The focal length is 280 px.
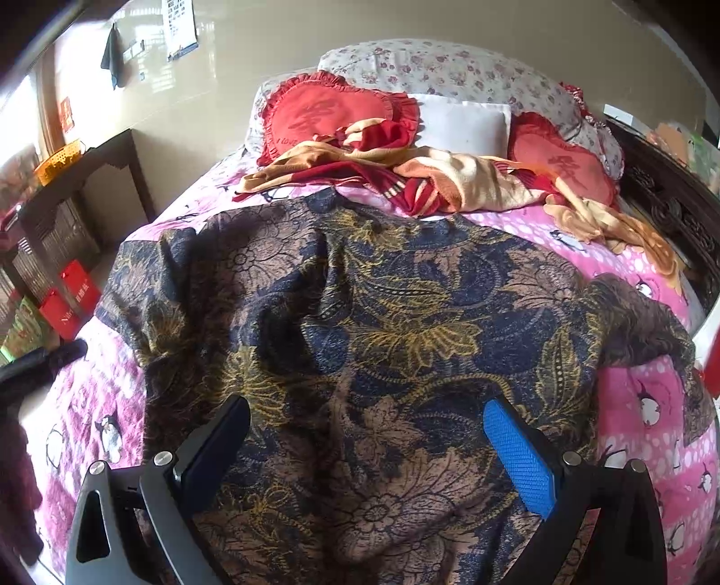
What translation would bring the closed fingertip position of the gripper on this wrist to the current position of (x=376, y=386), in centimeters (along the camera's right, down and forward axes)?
(0.9, 1.2, 6.7)

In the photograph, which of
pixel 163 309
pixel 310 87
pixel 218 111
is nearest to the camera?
pixel 163 309

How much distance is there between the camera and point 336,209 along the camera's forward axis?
0.276 metres

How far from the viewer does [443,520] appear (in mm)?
136

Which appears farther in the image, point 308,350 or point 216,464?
point 308,350

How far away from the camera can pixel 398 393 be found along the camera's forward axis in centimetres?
19.2

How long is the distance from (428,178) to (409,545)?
1.194ft

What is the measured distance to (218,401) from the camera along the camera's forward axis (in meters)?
0.204

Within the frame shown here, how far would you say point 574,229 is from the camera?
0.965ft

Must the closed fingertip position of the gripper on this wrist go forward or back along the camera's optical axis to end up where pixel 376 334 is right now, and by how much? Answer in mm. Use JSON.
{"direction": "forward", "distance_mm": 69}

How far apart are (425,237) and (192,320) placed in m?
0.236

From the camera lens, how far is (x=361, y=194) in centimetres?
31.5

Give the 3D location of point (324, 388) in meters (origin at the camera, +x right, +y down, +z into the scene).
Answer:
(-0.028, 0.052, 0.203)

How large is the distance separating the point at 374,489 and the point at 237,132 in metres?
1.400

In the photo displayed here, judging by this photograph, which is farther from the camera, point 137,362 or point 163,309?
point 163,309

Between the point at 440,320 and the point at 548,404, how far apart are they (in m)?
0.113

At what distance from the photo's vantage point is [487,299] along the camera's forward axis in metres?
0.220

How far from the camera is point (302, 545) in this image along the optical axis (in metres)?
0.124

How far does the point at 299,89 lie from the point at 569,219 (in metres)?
0.762

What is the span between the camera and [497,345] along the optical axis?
6.74 inches

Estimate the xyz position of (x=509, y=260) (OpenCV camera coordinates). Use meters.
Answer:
(0.137, -0.055, 0.230)

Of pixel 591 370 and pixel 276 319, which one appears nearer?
pixel 591 370

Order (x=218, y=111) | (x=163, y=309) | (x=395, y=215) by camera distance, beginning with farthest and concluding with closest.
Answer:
1. (x=218, y=111)
2. (x=395, y=215)
3. (x=163, y=309)

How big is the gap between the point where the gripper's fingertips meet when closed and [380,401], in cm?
7.0

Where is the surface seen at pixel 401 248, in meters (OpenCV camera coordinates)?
(0.035, -0.064, 0.245)

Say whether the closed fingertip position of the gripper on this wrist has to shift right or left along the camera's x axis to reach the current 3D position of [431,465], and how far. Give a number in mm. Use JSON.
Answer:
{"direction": "right", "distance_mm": 44}

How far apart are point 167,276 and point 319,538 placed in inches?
10.01
